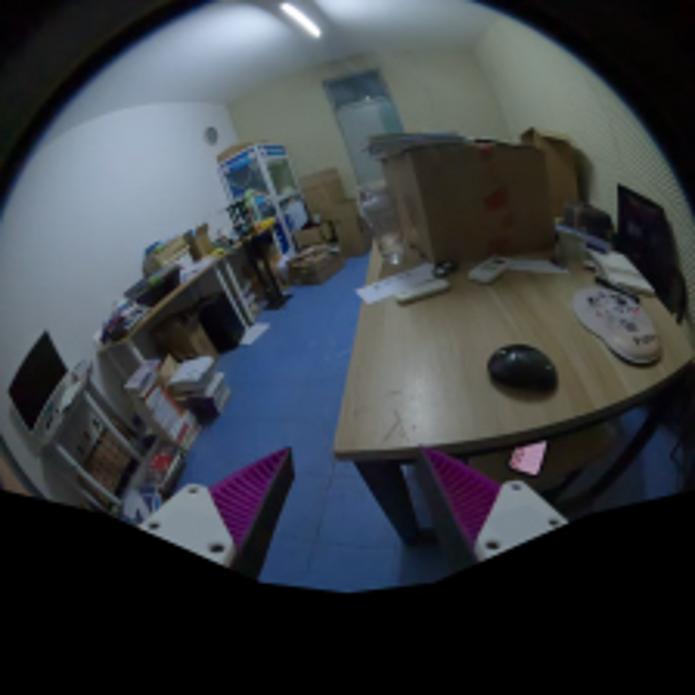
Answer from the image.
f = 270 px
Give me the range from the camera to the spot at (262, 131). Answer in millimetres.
3062
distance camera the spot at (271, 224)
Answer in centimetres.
288.6
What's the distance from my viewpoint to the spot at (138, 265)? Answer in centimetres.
177.4
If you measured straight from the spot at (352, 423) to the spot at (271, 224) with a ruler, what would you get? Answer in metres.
3.104
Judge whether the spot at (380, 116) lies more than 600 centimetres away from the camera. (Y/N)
N
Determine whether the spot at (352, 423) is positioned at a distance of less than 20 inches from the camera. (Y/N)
Y
